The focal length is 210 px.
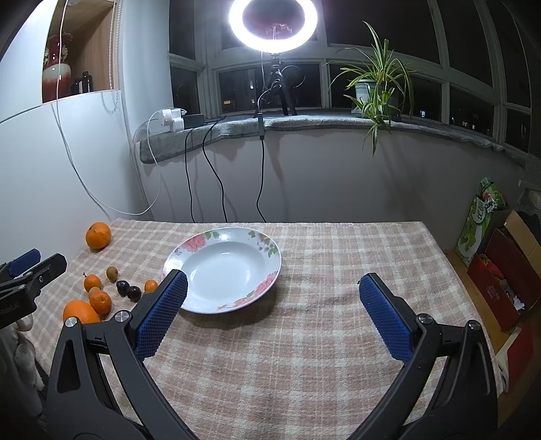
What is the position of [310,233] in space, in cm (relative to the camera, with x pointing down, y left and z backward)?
(3.6, -7.0, -37.9)

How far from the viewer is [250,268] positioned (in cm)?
29.8

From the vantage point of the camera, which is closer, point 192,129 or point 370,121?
point 370,121

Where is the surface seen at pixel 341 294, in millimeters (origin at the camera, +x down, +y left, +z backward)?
(106, -90, -247)

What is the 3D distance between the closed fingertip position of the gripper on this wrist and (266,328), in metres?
0.13

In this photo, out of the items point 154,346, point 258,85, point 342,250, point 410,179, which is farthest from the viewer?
point 258,85

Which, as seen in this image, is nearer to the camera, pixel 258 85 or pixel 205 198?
pixel 205 198

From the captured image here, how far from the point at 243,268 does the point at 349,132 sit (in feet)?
1.32

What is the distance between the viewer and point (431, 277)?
0.787 feet

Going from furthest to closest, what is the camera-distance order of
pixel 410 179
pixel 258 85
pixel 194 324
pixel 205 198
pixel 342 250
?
pixel 258 85 → pixel 205 198 → pixel 410 179 → pixel 342 250 → pixel 194 324

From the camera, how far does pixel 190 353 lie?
18.4cm

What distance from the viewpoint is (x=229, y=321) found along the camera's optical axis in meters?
0.23

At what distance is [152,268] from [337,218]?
19.46 inches

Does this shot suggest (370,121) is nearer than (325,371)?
No

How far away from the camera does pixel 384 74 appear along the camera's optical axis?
379mm

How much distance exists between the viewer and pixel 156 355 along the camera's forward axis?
0.17m

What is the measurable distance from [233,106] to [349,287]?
1.27 meters

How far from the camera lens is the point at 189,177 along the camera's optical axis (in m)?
0.59

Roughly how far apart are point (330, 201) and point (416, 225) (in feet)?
0.84

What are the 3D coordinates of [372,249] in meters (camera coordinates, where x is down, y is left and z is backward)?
(0.061, -0.168, -0.319)

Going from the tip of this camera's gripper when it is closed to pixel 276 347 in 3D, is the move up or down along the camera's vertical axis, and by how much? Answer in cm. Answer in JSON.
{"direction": "down", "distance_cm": 10.9}

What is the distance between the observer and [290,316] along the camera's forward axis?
0.23 metres

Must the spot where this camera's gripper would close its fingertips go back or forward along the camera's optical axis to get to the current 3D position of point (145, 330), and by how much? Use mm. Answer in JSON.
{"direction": "back", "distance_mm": 70}

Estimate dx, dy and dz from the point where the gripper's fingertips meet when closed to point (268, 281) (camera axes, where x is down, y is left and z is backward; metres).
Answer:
(0.048, 0.005, -0.121)

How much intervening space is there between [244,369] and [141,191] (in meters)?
0.67

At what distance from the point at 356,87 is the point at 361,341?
60.0 centimetres

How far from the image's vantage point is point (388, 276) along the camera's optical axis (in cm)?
26.2
